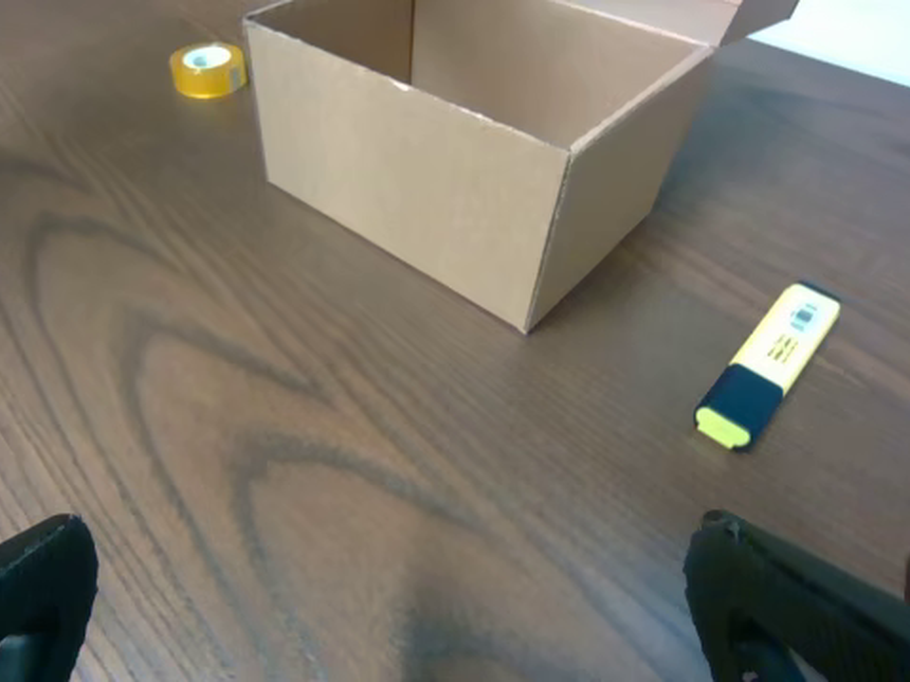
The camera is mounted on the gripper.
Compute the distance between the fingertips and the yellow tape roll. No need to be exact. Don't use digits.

Four hundred forty-six millimetres.

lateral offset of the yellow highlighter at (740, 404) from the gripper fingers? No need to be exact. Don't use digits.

Right: one hundred forty-seven millimetres.

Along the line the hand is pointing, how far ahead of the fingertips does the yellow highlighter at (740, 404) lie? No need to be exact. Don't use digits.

One hundred forty-nine millimetres.

